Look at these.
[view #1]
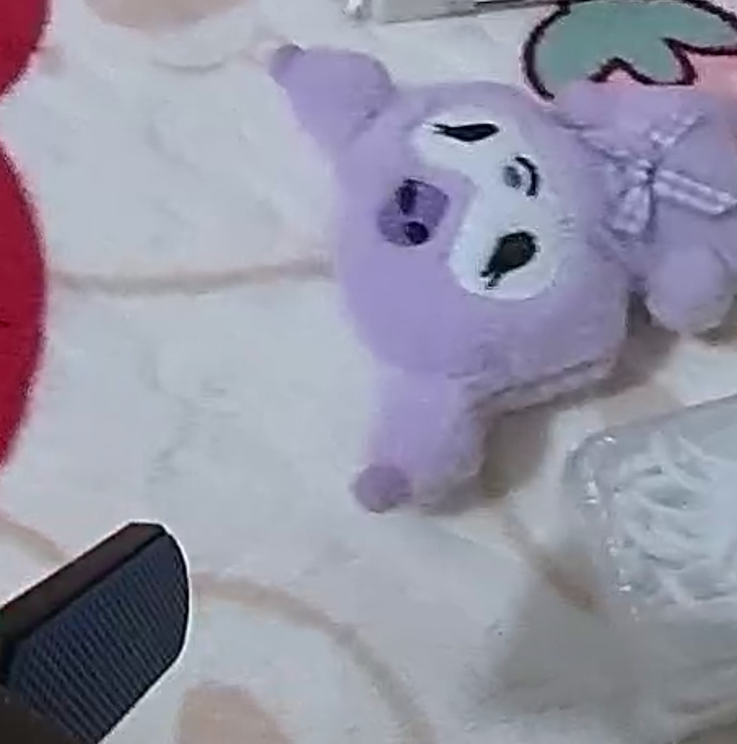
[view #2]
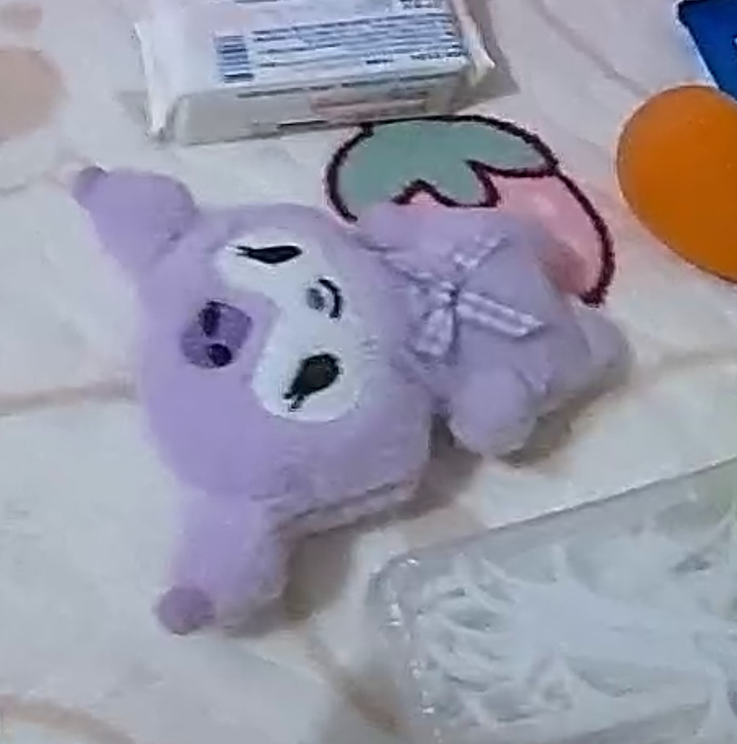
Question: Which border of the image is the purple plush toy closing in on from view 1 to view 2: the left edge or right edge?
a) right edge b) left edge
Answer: b

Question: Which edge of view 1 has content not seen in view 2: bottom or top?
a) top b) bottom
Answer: b

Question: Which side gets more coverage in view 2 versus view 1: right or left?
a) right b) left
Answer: a

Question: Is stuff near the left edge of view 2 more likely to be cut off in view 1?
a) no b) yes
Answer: a

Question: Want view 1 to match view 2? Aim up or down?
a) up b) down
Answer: a

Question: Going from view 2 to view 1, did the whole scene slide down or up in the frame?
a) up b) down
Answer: a

